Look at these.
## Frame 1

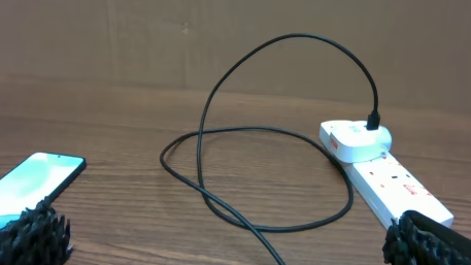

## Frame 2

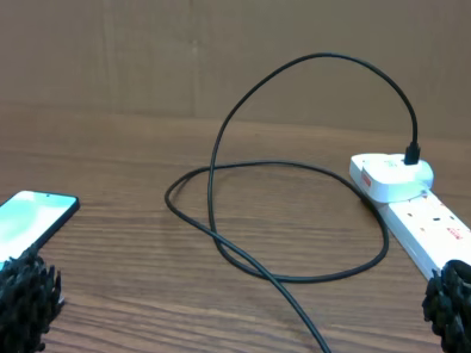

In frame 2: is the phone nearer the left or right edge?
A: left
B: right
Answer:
A
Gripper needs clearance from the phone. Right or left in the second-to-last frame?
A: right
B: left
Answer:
A
